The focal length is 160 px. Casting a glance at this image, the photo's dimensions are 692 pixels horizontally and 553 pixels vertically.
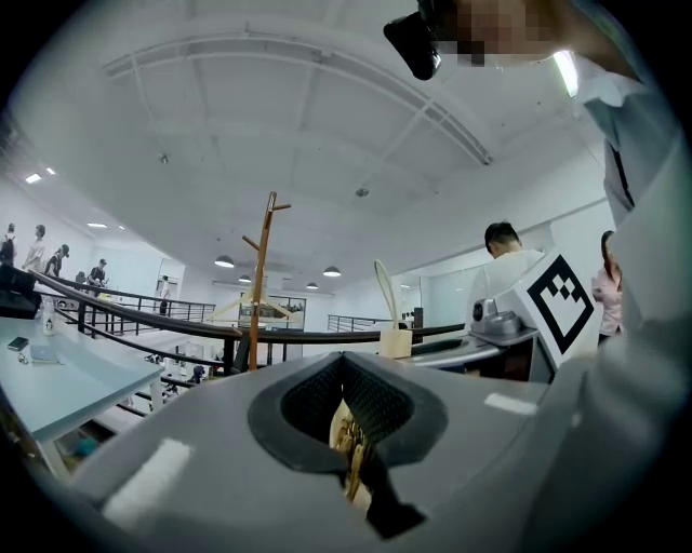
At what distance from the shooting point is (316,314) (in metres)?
6.607

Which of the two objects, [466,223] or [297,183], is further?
[297,183]

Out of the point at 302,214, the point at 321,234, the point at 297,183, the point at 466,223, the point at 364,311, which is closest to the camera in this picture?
the point at 466,223

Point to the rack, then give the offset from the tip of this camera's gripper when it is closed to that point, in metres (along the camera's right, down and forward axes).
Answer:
(258, 282), offset (-0.359, -0.021, 0.521)

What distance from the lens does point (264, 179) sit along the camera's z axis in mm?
2778

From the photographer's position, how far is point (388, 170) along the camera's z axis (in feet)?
8.532

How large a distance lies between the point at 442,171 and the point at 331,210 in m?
2.503

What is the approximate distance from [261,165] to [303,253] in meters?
3.319

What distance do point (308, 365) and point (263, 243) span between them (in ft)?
2.260

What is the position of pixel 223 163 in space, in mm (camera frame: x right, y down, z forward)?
(-2186, -2017, 2219)

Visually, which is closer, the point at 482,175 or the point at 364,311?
the point at 482,175

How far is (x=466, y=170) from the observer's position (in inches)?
89.04

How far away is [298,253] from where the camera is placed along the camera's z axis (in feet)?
18.102

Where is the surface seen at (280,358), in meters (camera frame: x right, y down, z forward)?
(-2.725, 3.604, 6.332)

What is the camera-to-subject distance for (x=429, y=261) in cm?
311.7

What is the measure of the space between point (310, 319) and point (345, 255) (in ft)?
9.955

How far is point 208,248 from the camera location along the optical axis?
4.332 m

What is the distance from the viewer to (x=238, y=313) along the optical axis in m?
6.212
